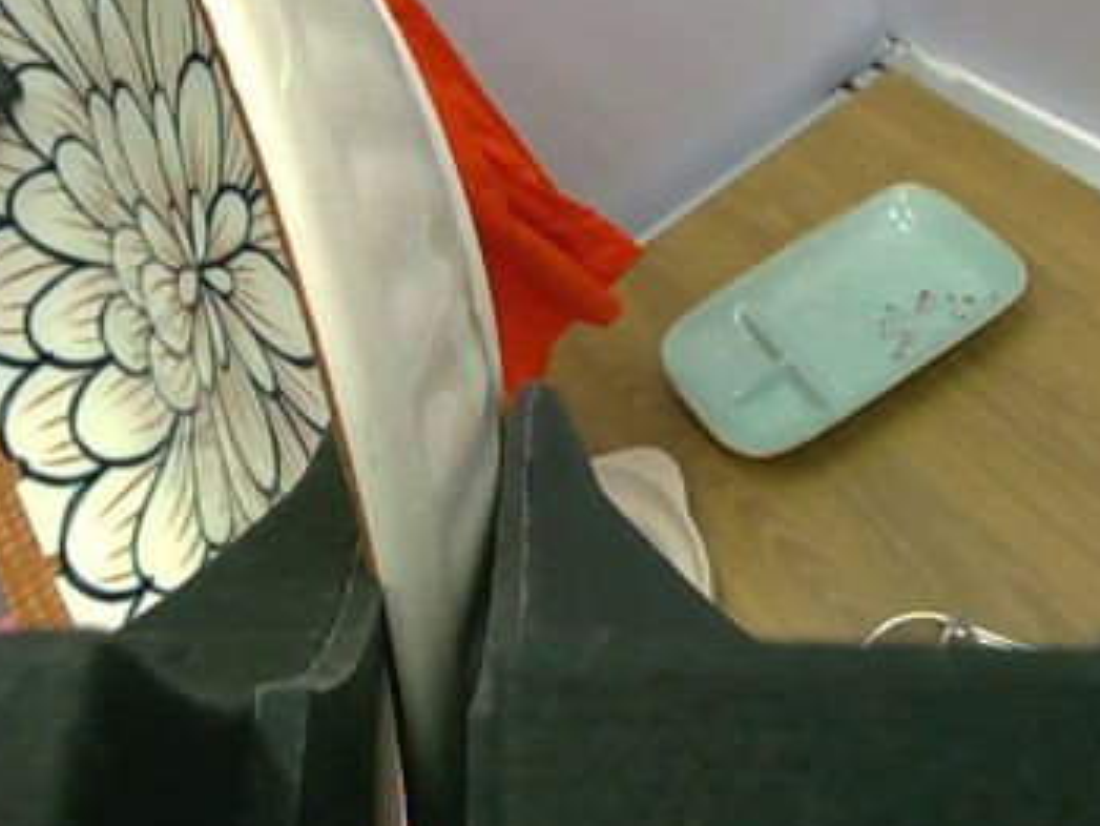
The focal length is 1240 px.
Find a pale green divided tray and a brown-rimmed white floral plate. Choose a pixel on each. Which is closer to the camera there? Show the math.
Pale green divided tray: pixel (849, 319), depth ≈ 79.8 cm
Brown-rimmed white floral plate: pixel (99, 209), depth ≈ 23.2 cm
Comparison: 23.2 < 79.8
Closer to the camera: brown-rimmed white floral plate
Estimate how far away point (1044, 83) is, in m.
0.852
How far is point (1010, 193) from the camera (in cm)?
83.1
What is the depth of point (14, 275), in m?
0.238
